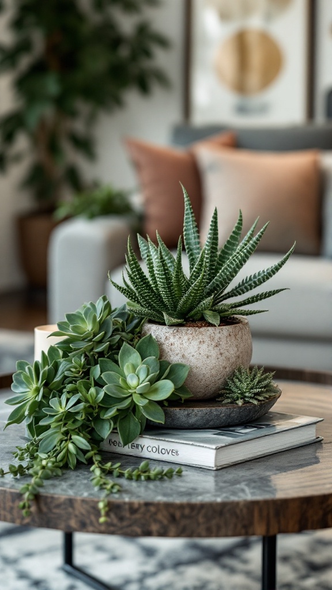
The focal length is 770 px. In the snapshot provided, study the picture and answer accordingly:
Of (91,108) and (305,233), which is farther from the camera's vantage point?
(91,108)

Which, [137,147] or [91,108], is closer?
[137,147]

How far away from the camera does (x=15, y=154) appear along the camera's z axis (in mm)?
4277

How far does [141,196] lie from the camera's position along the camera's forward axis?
2859mm

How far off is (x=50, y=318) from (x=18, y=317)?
918 millimetres

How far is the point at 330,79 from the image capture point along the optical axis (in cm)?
402

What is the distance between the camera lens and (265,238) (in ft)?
8.50

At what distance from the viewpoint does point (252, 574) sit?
1295mm

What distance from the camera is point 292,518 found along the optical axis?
2.39 ft

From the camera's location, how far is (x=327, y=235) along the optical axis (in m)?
2.53

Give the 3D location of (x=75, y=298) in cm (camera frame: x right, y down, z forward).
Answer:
(-31, 1, 260)

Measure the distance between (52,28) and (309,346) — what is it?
2652 millimetres

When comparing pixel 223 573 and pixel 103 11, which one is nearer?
pixel 223 573

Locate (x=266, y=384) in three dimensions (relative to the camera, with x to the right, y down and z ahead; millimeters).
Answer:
(123, 109, 938)

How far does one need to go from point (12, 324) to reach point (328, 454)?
111 inches

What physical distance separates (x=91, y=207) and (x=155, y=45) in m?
1.82

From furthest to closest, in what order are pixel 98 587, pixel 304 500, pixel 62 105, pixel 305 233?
1. pixel 62 105
2. pixel 305 233
3. pixel 98 587
4. pixel 304 500

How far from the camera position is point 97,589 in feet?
4.07

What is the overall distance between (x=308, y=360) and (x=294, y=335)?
3.3 inches

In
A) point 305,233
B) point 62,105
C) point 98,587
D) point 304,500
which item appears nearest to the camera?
point 304,500

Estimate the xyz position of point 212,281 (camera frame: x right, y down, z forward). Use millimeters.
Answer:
(57, -17, 943)

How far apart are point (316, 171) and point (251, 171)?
0.75 feet

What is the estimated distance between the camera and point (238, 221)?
956 mm
